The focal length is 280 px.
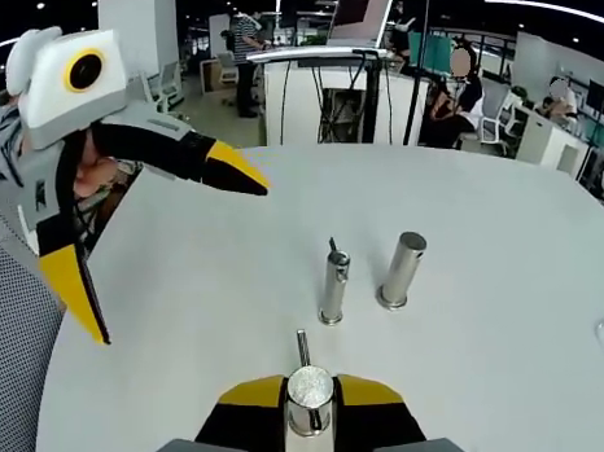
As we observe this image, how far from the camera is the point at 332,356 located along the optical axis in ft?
0.56

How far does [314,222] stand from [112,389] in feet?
0.81

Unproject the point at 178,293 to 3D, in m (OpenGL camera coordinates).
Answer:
(-0.105, -0.055, -0.210)

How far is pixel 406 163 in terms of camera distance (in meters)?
0.42

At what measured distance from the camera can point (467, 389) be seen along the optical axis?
0.471 feet

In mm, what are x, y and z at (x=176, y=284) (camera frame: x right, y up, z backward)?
(-109, -49, -218)

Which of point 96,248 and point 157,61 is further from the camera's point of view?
point 157,61

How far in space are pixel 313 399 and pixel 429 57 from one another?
1.79m

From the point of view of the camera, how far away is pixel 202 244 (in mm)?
260

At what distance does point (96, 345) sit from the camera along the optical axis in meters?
0.16

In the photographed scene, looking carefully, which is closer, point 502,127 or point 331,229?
point 331,229

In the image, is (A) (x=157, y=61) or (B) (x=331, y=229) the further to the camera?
(A) (x=157, y=61)

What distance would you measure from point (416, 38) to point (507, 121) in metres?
2.12

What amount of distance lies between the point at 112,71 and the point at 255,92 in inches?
145.58

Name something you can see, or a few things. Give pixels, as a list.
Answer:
- cotter pin (303, 347)

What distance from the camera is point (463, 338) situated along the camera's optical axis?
0.583 feet

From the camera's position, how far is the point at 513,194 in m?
0.38

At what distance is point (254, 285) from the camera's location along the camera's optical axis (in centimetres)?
22.0
